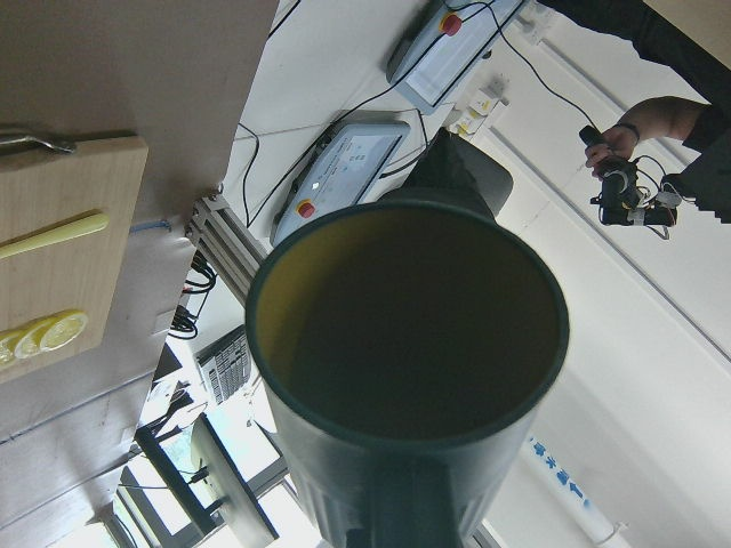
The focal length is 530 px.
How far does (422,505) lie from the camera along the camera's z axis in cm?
10.7

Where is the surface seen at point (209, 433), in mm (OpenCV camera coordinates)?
(-348, 348, 1183)

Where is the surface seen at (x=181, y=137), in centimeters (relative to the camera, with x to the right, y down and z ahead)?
(-17.8, -13.4, 51.0)

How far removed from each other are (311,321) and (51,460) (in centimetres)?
95.1

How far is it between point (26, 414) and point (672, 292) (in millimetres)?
2236

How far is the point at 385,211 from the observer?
0.525 ft

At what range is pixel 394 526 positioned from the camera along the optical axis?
0.104 metres

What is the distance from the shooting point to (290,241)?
0.491 feet

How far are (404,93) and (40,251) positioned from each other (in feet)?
2.025

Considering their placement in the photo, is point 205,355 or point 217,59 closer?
point 217,59

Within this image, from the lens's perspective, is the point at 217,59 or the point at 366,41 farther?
the point at 366,41

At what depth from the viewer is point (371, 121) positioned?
0.939m

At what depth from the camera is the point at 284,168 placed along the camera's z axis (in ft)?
2.917

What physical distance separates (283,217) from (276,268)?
82.9 cm

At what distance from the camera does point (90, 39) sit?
0.374 meters

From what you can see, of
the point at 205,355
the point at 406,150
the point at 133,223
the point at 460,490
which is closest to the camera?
the point at 460,490

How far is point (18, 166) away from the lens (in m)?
0.399

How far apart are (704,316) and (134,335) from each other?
2153 millimetres

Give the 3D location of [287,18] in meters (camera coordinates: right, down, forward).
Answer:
(-0.093, -0.306, 0.629)

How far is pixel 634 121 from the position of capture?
1183 millimetres

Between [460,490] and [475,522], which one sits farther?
[475,522]

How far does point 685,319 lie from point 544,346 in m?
2.363

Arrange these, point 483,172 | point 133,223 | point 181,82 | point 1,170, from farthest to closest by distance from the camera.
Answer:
point 483,172 > point 133,223 > point 181,82 > point 1,170
